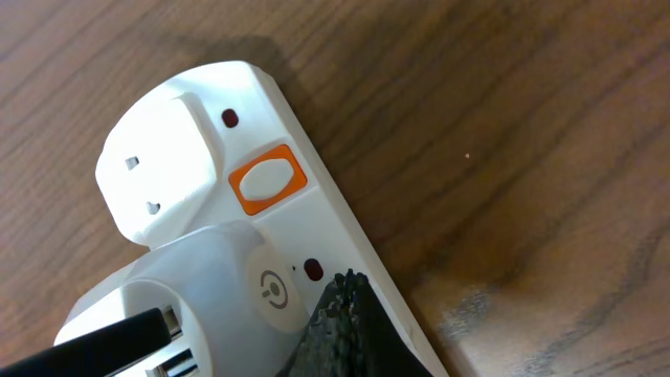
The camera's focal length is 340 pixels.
(1) Given 4 centimetres, is the spot at (600, 293) nearer the camera than that? Return JSON.
Solution: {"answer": false}
(2) Which is the more distant of the spot at (262, 213) and the spot at (94, 164)? Return JSON.
Solution: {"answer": "spot at (94, 164)"}
(3) Compute the depth of the spot at (130, 342) in camera coordinates. In centimeters, please. A rough figure will do. Return JSON.
Solution: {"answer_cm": 6}
(4) Along the viewing direction, how far away is the spot at (515, 19)? In centimeters, please. A rough figure will do. Return JSON.
Solution: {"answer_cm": 10}
(5) In three-dimensional space, how far apart are the spot at (76, 123) and the spot at (262, 213)? In centimeters, please. A rough figure will do. Return JSON.
Solution: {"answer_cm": 13}
(6) What's the range from the camera to the spot at (59, 301)? In centimeters, please. A rough figure will do. Return JSON.
Solution: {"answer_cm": 17}
